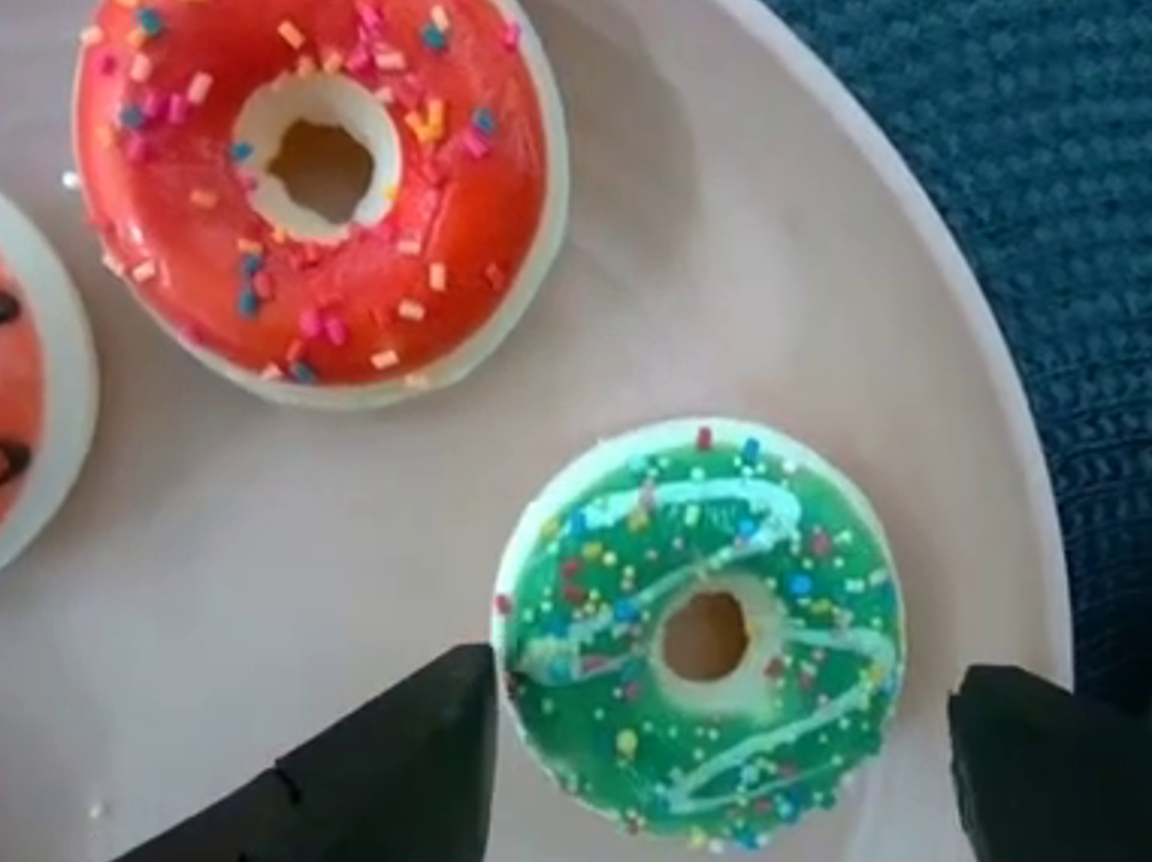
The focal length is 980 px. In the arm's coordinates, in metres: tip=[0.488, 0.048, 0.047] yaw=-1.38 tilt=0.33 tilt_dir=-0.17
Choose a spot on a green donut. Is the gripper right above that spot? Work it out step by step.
Green donut: pixel (702, 633)
Going straight down, the gripper lands at: (731, 689)
Error right in the image ≈ -0.002 m
Error up in the image ≈ 0.005 m
Image right, in the arm's axes = (cos(yaw), sin(yaw)) = (cos(-1.38), sin(-1.38)) = (0.190, -0.982)
Image up, in the arm's axes = (-sin(yaw), cos(yaw)) = (0.982, 0.190)
Move = error right × image right + error up × image up = -0.002 × (0.190, -0.982) + 0.005 × (0.982, 0.190) = (0.005, 0.003) m
Goal = tip + move = (0.488, 0.048) + (0.005, 0.003) = (0.493, 0.051) m
Distance to move = √(0.005² + 0.003²) = 0.006 m
Lined up (within 0.02 m)? 0.006 < 0.02, so yes
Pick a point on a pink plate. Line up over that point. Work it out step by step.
Pink plate: pixel (884, 364)
Going straight down, the gripper lands at: (731, 689)
Error right in the image ≈ 0.017 m
Error up in the image ≈ 0.037 m
Image right, in the arm's axes = (cos(yaw), sin(yaw)) = (cos(-1.38), sin(-1.38)) = (0.190, -0.982)
Image up, in the arm's axes = (-sin(yaw), cos(yaw)) = (0.982, 0.190)
Move = error right × image right + error up × image up = 0.017 × (0.190, -0.982) + 0.037 × (0.982, 0.190) = (0.040, -0.010) m
Goal = tip + move = (0.488, 0.048) + (0.040, -0.010) = (0.528, 0.038) m
Distance to move = √(0.040² + (-0.010)²) = 0.041 m
Already lined up (within 0.02 m)? 0.041 ≥ 0.02, so no
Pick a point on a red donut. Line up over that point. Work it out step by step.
Red donut: pixel (315, 170)
Going straight down, the gripper lands at: (731, 689)
Error right in the image ≈ -0.044 m
Error up in the image ≈ 0.055 m
Image right, in the arm's axes = (cos(yaw), sin(yaw)) = (cos(-1.38), sin(-1.38)) = (0.190, -0.982)
Image up, in the arm's axes = (-sin(yaw), cos(yaw)) = (0.982, 0.190)
Move = error right × image right + error up × image up = -0.044 × (0.190, -0.982) + 0.055 × (0.982, 0.190) = (0.046, 0.054) m
Goal = tip + move = (0.488, 0.048) + (0.046, 0.054) = (0.534, 0.102) m
Distance to move = √(0.046² + 0.054²) = 0.071 m
Already lined up (within 0.02 m)? 0.071 ≥ 0.02, so no
